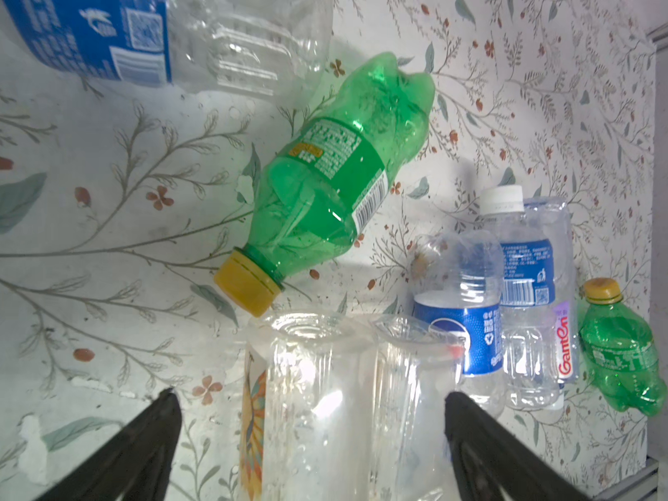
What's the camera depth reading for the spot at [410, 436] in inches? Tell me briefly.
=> 5.7 inches or so.
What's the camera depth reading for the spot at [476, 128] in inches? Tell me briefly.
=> 10.6 inches or so.
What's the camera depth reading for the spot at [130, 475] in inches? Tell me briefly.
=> 2.6 inches or so.
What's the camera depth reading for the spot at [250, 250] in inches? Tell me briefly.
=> 5.2 inches or so.
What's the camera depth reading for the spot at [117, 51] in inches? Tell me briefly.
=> 4.0 inches or so.
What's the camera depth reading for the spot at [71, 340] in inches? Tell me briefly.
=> 4.9 inches or so.
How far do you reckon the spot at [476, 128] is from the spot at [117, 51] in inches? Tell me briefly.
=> Looks like 10.8 inches.
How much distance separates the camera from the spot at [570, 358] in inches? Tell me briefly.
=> Looks like 9.9 inches.
